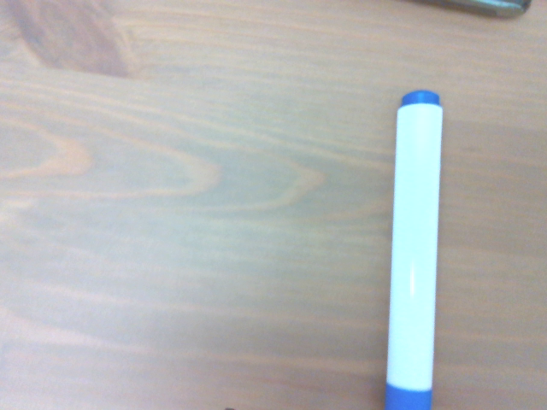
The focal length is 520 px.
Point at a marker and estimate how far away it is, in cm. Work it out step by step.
Pixel: (408, 384)
Opposite edges: (392, 249), (435, 251)
Apparent size = sqrt((435 - 392)**2 + (251 - 249)**2) = 43 px
True size ~ 1.4 cm
Depth = focal length * true size / apparent size = 520 * 1.4 / 43 = 16.9 cm
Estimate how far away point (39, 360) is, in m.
0.176
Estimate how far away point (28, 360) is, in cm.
17.6
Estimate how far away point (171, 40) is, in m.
0.189
